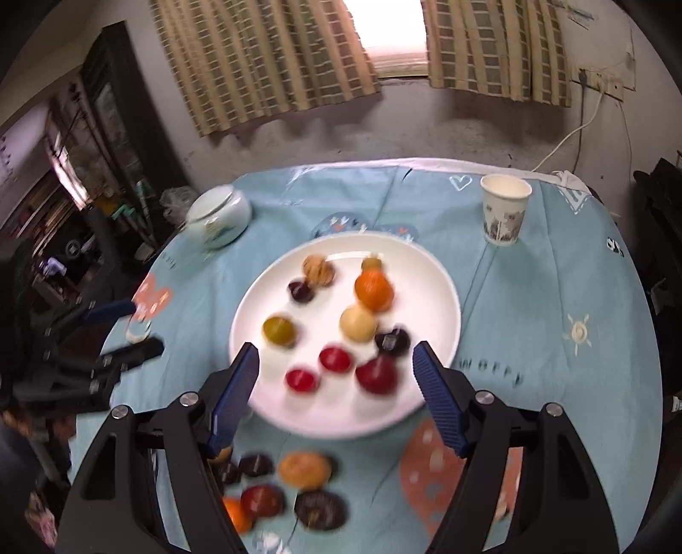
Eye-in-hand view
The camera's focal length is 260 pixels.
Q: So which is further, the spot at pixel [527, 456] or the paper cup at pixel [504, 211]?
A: The paper cup at pixel [504, 211].
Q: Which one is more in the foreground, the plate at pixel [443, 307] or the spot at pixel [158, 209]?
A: Pretty sure it's the plate at pixel [443, 307].
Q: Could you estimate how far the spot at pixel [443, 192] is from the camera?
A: The spot at pixel [443, 192] sits about 40.1 cm away.
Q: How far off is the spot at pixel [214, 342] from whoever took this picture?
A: 32.2 cm, roughly.
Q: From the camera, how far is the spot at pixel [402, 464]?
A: I'd say 18.3 cm.
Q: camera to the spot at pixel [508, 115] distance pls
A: Close to 62.7 cm.
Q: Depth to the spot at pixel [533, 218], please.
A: The depth is 31.6 cm.
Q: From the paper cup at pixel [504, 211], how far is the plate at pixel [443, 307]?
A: My estimate is 14.7 cm.
